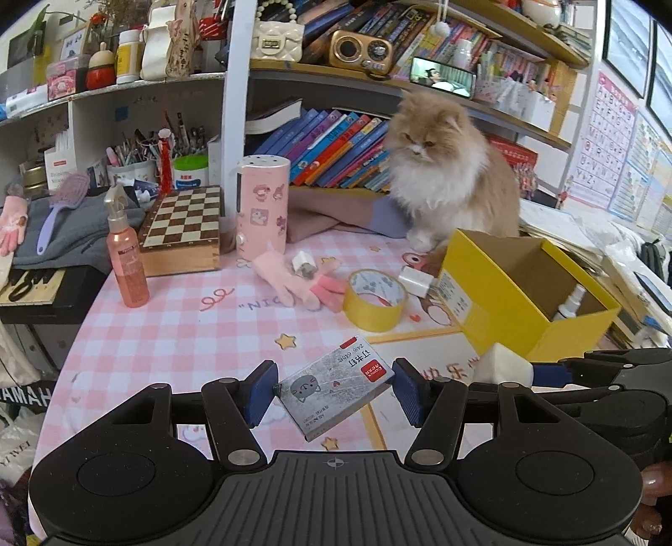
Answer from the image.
Between the surface at (x=208, y=321) and the surface at (x=324, y=235), what's closest to the camera? Answer: the surface at (x=208, y=321)
Give the pixel coordinates of the table. Answer: (x=177, y=336)
